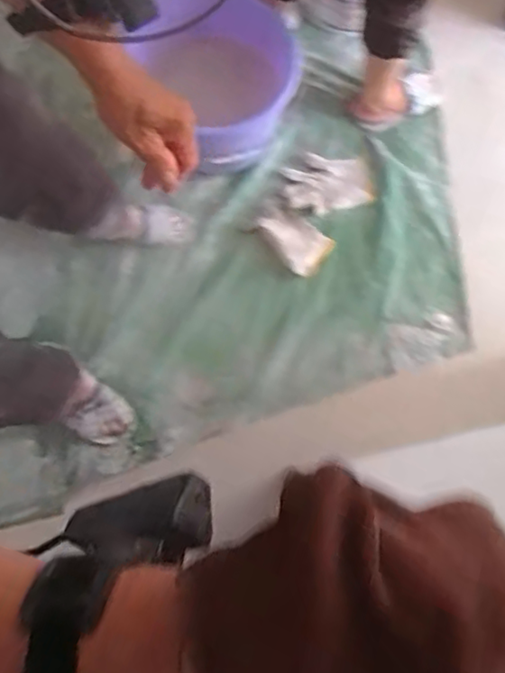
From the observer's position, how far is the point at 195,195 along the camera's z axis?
1275 mm

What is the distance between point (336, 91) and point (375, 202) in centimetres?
29.1

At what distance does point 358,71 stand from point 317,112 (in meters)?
0.151

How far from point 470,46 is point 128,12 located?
1182 millimetres

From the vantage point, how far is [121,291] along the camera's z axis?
1.254 meters

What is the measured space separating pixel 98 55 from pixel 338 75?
102.9 centimetres

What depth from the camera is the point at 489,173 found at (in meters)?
1.353

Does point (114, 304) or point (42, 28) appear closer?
point (42, 28)

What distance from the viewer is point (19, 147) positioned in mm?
688

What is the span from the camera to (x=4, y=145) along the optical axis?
66.6cm

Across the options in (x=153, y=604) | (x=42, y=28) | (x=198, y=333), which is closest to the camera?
(x=153, y=604)

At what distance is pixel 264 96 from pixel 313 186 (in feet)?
0.748

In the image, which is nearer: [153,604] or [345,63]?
[153,604]

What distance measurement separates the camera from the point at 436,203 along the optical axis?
4.159ft

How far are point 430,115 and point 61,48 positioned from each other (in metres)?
1.049

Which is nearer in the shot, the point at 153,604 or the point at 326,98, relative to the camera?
the point at 153,604

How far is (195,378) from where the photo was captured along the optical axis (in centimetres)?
121.4

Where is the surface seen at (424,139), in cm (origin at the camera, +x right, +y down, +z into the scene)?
(40.3, -46.3, 128.0)

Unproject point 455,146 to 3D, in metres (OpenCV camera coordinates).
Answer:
(0.514, -0.479, 1.373)

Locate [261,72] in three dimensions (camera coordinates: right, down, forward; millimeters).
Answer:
(17, -571, 1180)

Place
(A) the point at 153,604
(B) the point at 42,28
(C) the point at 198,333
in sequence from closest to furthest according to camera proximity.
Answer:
(A) the point at 153,604
(B) the point at 42,28
(C) the point at 198,333

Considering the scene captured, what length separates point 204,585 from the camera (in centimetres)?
26.6

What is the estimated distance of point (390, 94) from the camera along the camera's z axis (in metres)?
1.297
